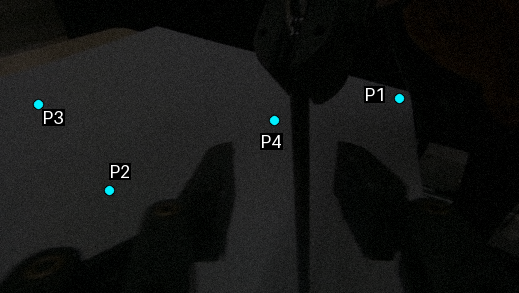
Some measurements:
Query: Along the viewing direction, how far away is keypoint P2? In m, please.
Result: 0.215 metres
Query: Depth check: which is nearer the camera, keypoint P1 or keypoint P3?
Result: Keypoint P3
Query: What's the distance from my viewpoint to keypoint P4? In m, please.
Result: 0.327 metres
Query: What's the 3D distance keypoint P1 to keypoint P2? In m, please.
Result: 0.413 metres
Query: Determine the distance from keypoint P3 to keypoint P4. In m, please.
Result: 0.265 metres
